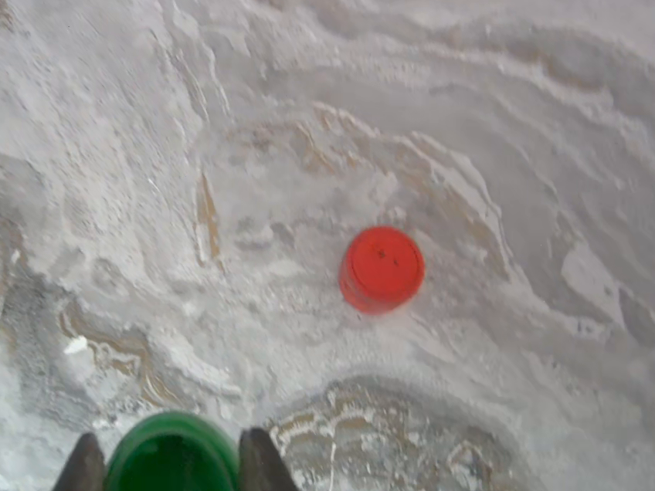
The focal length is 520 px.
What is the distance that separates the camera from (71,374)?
0.258 meters

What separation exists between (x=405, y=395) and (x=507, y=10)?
8.50 inches

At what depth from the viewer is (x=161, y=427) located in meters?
0.098

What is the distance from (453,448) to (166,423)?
195 mm

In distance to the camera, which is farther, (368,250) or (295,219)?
(295,219)

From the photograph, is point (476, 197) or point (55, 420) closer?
point (55, 420)

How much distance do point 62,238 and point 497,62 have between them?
0.879 feet

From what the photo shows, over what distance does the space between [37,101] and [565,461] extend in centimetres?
32.8

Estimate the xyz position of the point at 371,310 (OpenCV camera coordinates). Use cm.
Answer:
(1.7, 2.7, 26.9)

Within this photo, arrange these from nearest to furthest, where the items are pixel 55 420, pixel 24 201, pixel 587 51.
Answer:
pixel 55 420, pixel 24 201, pixel 587 51

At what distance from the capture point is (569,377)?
0.283 metres

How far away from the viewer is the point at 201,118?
30.1 cm

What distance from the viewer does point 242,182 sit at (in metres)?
0.293

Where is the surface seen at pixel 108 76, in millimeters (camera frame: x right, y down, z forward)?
(-140, -101, 303)

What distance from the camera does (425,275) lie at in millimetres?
289

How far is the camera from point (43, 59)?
303mm

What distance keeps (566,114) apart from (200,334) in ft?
0.735

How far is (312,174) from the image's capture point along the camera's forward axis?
29.7cm

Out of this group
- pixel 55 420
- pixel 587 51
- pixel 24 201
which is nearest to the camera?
pixel 55 420

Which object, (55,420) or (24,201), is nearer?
(55,420)

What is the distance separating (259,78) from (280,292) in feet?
0.404

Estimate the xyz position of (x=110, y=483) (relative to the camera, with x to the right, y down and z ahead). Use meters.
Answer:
(-0.039, 0.040, 0.093)

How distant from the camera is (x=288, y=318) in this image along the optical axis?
0.277m
